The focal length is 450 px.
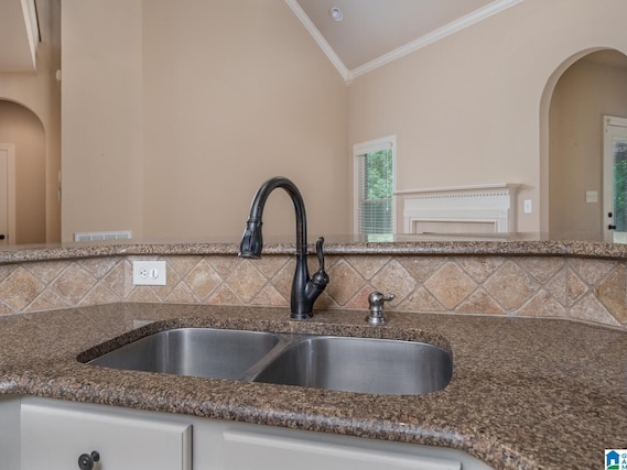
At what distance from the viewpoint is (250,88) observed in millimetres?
5405

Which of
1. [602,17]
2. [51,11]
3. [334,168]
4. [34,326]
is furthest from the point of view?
[334,168]

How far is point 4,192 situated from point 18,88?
1.48m

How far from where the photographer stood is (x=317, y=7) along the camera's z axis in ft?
17.9

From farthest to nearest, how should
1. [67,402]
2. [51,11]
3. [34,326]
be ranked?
[51,11], [34,326], [67,402]

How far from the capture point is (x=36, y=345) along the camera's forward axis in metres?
0.95

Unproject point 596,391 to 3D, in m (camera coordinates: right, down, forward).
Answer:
(0.43, 0.24, 0.69)

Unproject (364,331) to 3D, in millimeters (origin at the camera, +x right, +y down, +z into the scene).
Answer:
(122, 234, 1089)

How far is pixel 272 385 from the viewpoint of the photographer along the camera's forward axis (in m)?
0.73

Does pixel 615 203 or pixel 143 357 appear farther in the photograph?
pixel 615 203

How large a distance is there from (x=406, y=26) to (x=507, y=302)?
14.9 feet

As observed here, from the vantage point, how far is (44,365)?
82 centimetres

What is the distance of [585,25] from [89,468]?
4342mm

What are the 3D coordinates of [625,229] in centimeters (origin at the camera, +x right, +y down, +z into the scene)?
(364, -6, 532)

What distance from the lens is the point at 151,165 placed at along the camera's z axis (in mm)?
4626

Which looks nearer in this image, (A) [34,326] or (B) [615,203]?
(A) [34,326]

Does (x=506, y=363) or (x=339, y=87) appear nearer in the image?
(x=506, y=363)

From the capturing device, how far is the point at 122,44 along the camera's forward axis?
426 cm

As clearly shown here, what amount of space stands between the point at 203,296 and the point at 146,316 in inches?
7.4

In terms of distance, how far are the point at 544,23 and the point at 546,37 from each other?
124 mm

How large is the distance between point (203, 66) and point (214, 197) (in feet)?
4.87

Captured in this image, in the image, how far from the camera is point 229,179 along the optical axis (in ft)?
17.0

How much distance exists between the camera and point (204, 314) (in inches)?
48.2
